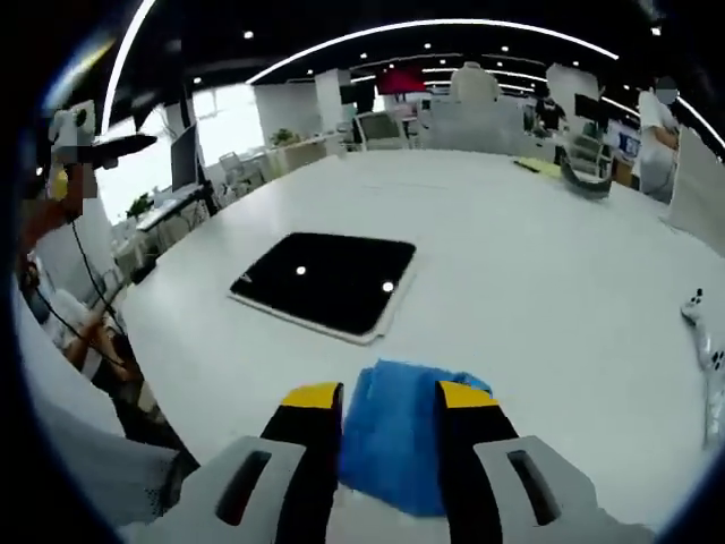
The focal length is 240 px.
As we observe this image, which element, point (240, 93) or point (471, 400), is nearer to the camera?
point (471, 400)

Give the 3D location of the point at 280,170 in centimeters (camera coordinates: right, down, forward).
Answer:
(-164.5, -183.1, 354.9)

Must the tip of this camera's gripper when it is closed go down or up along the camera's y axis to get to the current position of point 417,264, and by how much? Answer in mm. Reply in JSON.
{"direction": "up", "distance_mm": 71}

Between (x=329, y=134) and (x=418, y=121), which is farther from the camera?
(x=329, y=134)

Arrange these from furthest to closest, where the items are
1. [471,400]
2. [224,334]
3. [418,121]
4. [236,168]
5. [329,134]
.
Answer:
[329,134] > [236,168] > [418,121] > [224,334] > [471,400]

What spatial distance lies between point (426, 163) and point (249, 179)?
4.106 metres

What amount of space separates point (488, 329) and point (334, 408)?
0.166 meters

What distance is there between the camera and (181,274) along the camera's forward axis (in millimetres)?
373

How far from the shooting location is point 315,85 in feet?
16.563

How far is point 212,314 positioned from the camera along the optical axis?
26.5 centimetres

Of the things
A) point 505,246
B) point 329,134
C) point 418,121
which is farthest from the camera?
point 329,134

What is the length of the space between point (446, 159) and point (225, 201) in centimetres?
427.8

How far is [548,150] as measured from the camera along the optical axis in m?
1.763

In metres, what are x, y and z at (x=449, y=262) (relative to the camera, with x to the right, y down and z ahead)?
(0.088, -0.019, 0.282)

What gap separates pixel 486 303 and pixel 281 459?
0.731 feet

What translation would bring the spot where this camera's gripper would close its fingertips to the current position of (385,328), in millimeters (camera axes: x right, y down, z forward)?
(-3, -9, 89)

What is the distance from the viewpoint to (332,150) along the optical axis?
4.534m

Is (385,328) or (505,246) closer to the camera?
(385,328)

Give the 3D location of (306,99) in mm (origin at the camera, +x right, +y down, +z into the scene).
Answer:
(-1926, -4888, 4984)

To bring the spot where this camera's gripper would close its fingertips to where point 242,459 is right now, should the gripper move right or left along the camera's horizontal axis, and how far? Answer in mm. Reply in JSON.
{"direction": "left", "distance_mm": 50}

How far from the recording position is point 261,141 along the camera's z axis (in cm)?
439.6

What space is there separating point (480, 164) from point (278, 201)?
25.52 inches

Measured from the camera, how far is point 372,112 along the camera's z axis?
1868mm

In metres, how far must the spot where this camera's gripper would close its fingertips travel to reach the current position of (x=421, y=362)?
0.064

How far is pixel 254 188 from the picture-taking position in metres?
3.837

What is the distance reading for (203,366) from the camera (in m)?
0.199

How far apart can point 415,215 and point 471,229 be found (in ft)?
0.333
